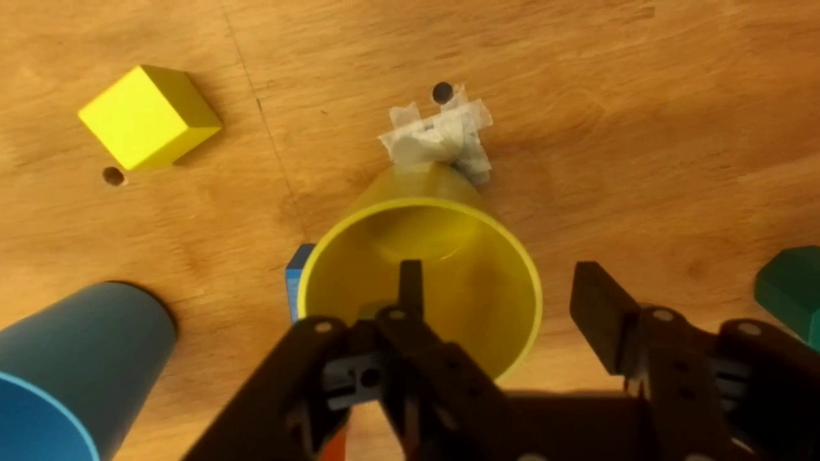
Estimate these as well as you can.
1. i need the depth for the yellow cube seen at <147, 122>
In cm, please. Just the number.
18
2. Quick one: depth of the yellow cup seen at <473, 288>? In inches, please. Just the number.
8
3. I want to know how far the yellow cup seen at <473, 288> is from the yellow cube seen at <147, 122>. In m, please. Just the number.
0.15
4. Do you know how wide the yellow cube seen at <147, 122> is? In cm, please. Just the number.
4
